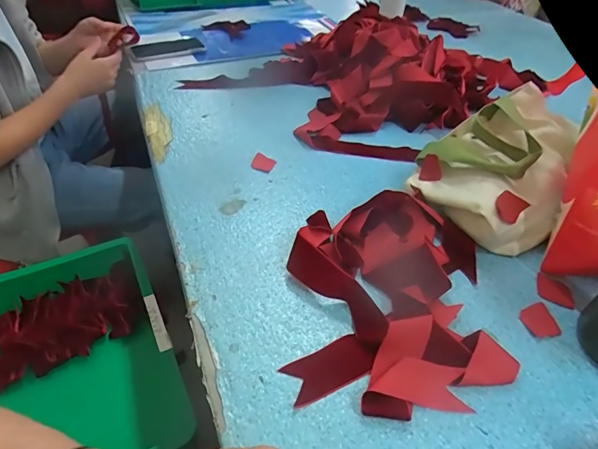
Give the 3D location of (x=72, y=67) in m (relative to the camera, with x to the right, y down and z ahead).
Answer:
(-0.411, -0.285, 0.695)

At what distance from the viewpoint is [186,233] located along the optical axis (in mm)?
454

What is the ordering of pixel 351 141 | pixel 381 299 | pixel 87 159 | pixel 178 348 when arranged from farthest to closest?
pixel 178 348 > pixel 87 159 > pixel 351 141 > pixel 381 299

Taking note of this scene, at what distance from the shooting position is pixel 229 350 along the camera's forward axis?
1.150 feet

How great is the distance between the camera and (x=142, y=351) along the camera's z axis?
60.2 cm

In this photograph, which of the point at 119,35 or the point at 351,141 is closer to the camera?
the point at 351,141

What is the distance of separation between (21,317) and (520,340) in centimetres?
69.1

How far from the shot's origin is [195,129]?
2.080 feet

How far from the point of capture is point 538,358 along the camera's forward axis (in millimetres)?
360

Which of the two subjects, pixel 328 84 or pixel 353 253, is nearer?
pixel 353 253

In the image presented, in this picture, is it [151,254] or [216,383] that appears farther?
[151,254]

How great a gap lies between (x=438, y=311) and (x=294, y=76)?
0.63 meters

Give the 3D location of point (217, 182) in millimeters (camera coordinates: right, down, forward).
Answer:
(-112, -57, 529)

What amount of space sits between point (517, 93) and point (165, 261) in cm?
107.0

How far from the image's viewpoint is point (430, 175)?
48.9 centimetres

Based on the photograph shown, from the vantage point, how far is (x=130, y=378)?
587 millimetres

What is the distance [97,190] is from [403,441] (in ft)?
2.38

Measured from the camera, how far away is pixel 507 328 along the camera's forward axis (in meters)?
0.38

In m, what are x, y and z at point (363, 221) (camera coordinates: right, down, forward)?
(0.077, -0.003, 0.456)

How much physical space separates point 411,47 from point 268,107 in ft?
1.07

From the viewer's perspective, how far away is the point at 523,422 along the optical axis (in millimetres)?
316

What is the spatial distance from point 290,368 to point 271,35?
0.94m

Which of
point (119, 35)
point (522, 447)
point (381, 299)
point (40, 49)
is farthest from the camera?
point (40, 49)
